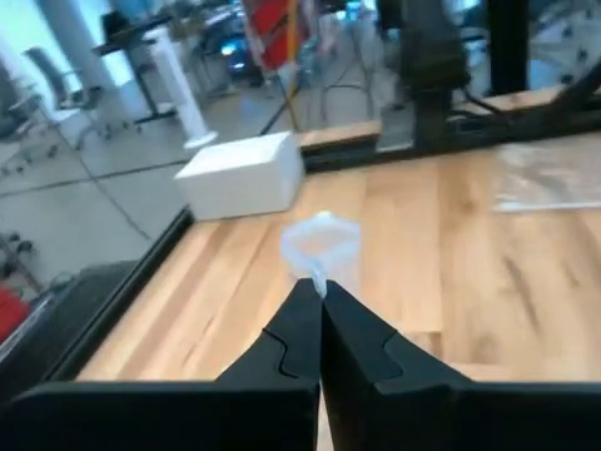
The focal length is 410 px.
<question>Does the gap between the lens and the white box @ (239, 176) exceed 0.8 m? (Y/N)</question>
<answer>N</answer>
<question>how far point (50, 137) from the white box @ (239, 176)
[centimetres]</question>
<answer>about 516.3 cm</answer>
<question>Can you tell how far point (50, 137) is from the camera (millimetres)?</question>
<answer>about 4705 mm</answer>
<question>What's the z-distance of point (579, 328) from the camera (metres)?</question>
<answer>about 0.307 m</answer>
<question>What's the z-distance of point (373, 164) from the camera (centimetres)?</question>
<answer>about 61.3 cm</answer>
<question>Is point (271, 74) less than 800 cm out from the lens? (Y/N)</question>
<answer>Y</answer>
